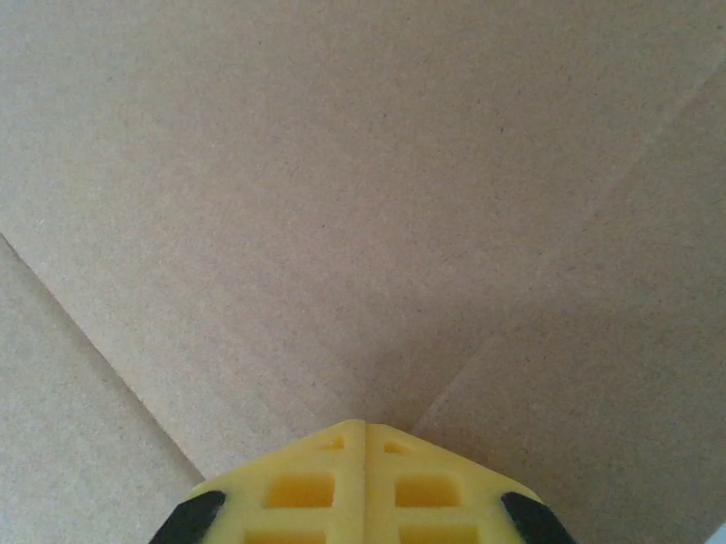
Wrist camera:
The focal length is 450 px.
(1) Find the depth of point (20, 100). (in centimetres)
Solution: 14.4 cm.
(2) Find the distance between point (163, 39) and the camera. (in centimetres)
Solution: 13.6 cm.
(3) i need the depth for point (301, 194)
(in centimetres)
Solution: 11.5 cm.
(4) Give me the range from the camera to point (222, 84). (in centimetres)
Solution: 12.8 cm.
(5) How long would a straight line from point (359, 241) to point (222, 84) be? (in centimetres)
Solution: 6.4 cm.
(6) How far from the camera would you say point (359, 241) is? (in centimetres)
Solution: 10.9 cm.
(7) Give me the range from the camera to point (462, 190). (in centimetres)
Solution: 10.6 cm.
